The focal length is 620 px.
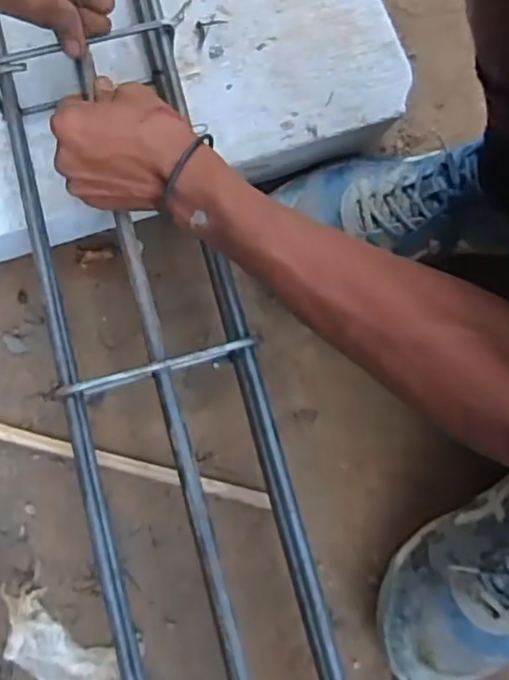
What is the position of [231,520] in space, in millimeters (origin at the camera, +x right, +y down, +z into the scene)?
(-23, 149, 548)

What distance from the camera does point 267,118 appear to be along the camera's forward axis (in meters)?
0.502

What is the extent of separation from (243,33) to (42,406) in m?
0.367

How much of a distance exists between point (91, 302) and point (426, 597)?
35.4 centimetres

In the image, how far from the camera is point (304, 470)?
21.99 inches

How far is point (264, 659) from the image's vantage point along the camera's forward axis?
0.548 metres

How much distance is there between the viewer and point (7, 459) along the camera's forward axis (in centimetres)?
52.0

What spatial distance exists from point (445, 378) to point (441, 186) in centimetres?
24.1

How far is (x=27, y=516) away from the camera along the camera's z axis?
51.6 centimetres

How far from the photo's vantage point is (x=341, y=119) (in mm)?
512

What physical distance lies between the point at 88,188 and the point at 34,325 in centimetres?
20.1

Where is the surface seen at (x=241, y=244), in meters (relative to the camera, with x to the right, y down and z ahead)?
(-0.008, -0.055, 0.350)

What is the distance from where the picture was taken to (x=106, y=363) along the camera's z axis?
539mm

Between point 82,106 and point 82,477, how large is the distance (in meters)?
0.234

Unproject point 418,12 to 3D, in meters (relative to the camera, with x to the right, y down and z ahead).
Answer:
(0.166, -0.334, 0.619)

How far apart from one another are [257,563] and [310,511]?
6.3 centimetres

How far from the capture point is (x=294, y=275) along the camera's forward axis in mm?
341

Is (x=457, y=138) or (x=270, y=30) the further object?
(x=457, y=138)

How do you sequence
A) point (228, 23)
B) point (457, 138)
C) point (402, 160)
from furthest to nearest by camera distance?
1. point (457, 138)
2. point (402, 160)
3. point (228, 23)

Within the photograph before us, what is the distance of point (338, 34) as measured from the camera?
0.518 meters

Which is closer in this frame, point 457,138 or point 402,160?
point 402,160

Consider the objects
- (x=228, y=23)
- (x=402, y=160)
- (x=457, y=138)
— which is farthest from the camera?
(x=457, y=138)
